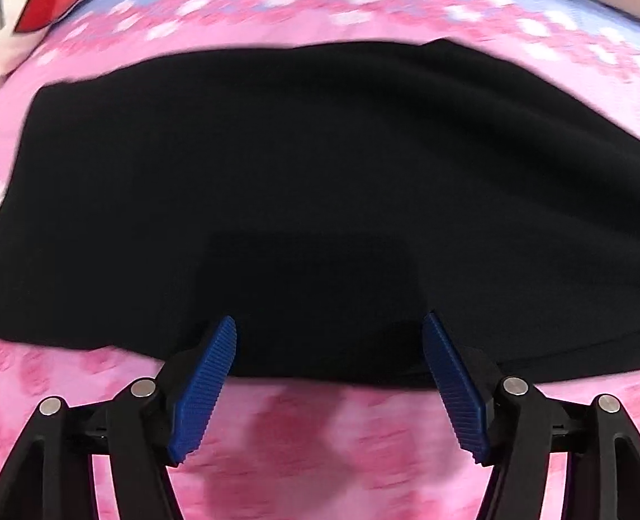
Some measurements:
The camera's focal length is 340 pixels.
Is the surface at 588,30 nearer the camera than the surface at 236,495, or is it the reverse? -> surface at 236,495
is the surface at 151,404 nearer to camera compared to the surface at 257,327
Yes or no? -> Yes
Which has the larger distance to the camera, the surface at 606,113 or the surface at 597,322? -> surface at 606,113
Estimate depth: the surface at 50,258. Use centimeters. -> 15.4
